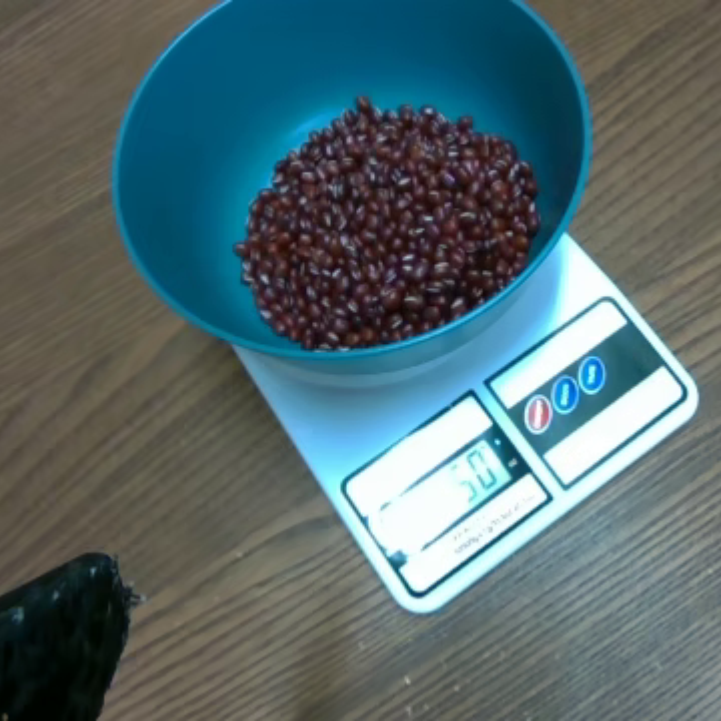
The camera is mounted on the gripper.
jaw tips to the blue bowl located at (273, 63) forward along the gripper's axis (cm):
23.2
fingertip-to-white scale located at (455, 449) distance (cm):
17.2
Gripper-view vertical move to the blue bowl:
up
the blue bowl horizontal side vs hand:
left
